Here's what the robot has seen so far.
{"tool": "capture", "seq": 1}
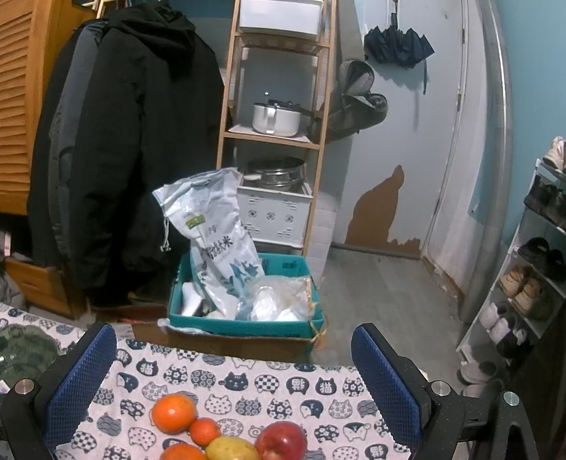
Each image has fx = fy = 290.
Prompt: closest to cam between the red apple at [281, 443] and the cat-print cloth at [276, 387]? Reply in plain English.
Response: That would be the red apple.

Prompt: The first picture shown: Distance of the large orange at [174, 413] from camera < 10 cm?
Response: No

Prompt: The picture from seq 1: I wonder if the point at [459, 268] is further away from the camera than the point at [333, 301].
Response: Yes

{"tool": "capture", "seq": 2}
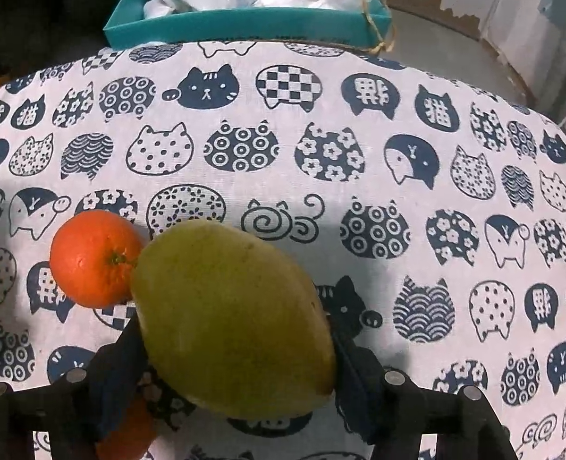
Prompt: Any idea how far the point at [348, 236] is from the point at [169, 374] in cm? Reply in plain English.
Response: About 10.6 cm.

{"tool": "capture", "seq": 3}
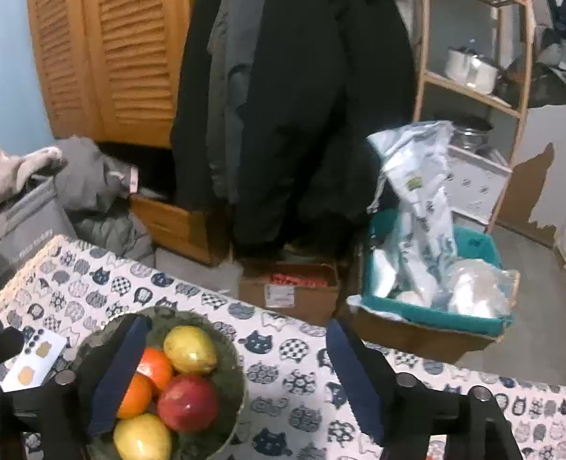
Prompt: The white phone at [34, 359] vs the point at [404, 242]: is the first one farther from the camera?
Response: No

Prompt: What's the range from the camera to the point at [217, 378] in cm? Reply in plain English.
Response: Looks like 31.3 cm.

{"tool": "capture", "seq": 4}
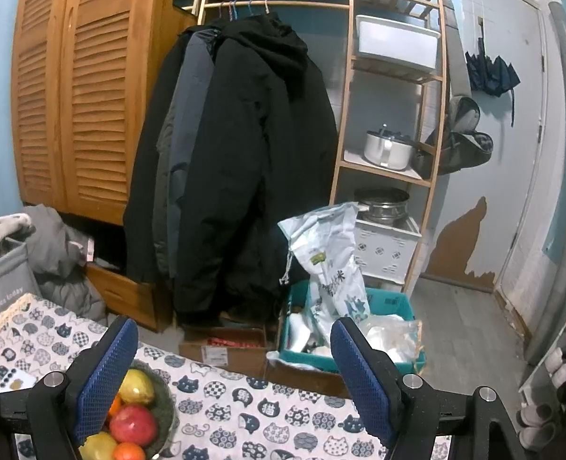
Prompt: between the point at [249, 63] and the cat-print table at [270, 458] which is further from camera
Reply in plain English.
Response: The point at [249, 63], I'd say.

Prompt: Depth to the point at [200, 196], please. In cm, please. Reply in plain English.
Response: Close to 60.9 cm.

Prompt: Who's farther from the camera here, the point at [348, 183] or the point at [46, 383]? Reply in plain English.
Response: The point at [348, 183] sits farther back.

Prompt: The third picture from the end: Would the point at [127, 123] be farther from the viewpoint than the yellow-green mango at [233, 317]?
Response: Yes

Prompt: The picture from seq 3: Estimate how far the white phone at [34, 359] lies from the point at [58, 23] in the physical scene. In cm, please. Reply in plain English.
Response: Best guess: 98.7 cm.

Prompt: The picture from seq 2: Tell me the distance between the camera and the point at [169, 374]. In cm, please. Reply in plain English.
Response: The camera is 8.0 cm from the point at [169, 374].

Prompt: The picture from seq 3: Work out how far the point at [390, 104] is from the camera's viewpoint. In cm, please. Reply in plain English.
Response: Somewhere near 52.0 cm.

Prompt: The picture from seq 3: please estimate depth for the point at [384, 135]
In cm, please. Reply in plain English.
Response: Its depth is about 45.1 cm.

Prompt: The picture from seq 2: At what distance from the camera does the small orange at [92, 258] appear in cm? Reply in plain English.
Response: Somewhere near 9.5 cm.

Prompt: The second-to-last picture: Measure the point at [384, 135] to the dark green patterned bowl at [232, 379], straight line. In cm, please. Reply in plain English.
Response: 42.8 cm or so.

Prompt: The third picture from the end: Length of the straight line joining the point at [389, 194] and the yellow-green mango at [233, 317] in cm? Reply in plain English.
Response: 11.9 cm

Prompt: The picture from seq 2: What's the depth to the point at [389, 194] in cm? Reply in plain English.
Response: It's 15.8 cm away.

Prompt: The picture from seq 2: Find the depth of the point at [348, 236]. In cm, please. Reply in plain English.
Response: I'd say 14.8 cm.

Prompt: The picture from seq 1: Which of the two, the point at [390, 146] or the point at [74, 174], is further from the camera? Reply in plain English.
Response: The point at [390, 146] is the more distant one.

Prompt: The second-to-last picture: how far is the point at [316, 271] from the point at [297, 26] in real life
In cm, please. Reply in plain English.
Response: Looks like 62.0 cm.

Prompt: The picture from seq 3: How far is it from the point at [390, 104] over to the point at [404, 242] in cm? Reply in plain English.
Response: Just about 27.3 cm.

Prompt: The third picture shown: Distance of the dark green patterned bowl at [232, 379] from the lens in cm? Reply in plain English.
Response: It's roughly 30.8 cm from the lens.

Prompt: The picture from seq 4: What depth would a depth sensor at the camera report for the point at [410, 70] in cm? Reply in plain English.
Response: Roughly 69.9 cm from the viewpoint.

